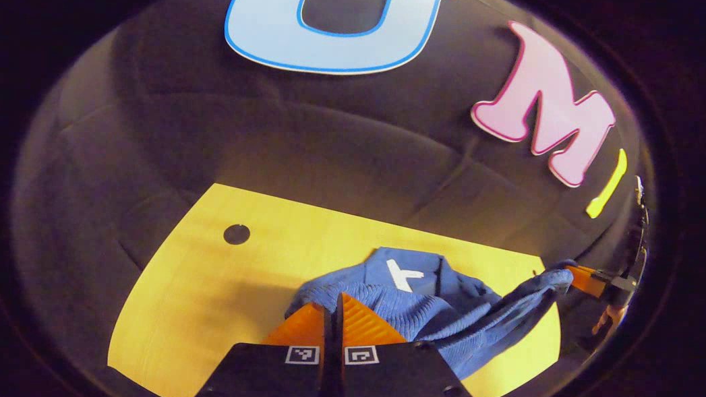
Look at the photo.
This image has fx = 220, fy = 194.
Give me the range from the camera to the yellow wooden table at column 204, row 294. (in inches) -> Looks like 10.9 inches.
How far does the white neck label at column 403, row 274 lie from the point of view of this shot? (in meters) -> It's 0.421 meters away.
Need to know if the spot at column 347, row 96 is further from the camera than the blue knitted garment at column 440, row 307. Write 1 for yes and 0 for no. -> 1
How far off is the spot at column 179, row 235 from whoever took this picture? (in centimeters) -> Its depth is about 35.2 centimeters.
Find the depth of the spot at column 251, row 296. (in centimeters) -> The spot at column 251, row 296 sits about 30.5 centimeters away.
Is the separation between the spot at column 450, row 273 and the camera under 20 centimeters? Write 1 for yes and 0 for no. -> 0
